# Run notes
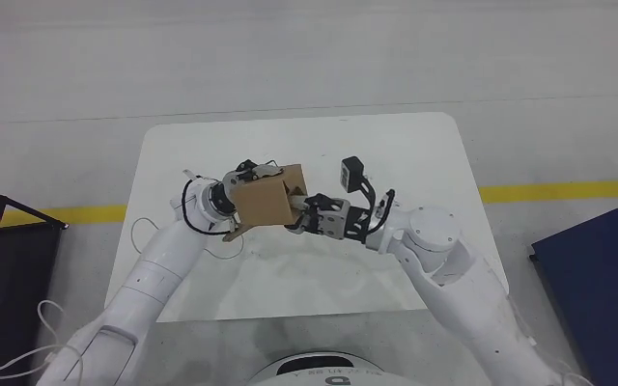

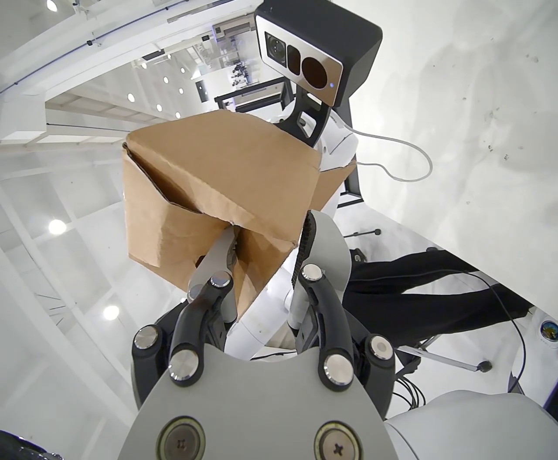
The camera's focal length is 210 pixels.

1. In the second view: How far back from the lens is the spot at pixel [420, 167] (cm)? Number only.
33.1
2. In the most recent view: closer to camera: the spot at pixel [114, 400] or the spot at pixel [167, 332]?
spot at pixel [167, 332]
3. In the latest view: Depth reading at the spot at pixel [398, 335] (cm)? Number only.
72.3
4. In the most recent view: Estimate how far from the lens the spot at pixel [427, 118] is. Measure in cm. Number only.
28.6
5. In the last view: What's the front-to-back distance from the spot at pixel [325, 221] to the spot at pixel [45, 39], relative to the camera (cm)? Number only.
242.5
